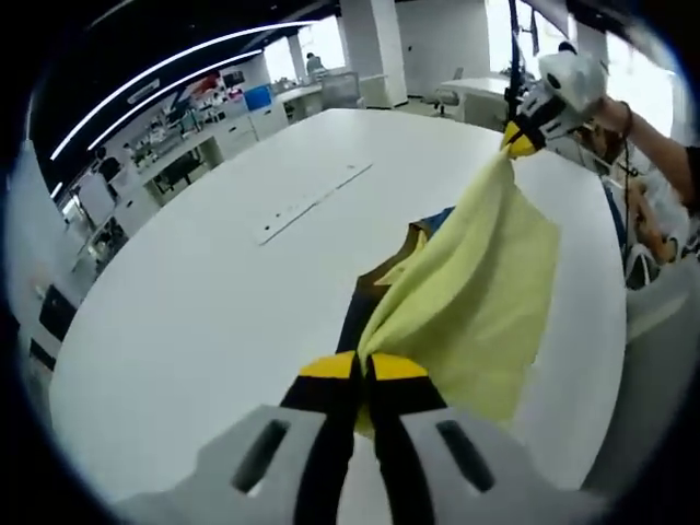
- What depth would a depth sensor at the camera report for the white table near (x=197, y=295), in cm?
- 30.6 centimetres
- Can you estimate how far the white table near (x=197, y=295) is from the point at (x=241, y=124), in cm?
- 210.3 centimetres
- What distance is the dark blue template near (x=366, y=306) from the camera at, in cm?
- 25.4 centimetres
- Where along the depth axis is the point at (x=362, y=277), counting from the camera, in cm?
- 28.1 centimetres
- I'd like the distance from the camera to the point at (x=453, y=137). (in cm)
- 55.7 centimetres
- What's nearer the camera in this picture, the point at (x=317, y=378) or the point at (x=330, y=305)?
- The point at (x=317, y=378)
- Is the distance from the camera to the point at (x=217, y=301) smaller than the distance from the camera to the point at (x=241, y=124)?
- Yes
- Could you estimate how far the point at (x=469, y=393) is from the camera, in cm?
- 15.0 centimetres
